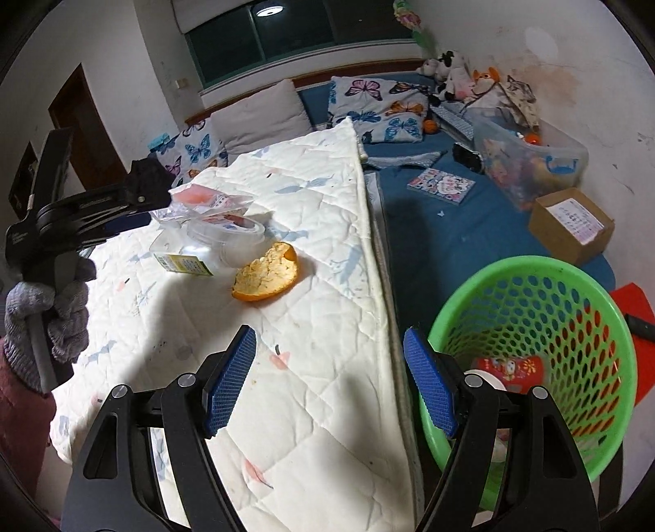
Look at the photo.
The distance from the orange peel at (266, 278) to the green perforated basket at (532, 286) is 30.8cm.
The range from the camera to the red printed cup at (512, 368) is 24.8cm.
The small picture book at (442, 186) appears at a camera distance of 79.6cm.
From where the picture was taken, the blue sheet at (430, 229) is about 67.6cm away.
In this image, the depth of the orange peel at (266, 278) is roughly 23.7cm.
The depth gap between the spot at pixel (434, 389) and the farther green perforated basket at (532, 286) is 15.7cm.
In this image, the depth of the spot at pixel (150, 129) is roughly 144.5cm.
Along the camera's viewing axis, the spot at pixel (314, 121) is 139.7cm out.
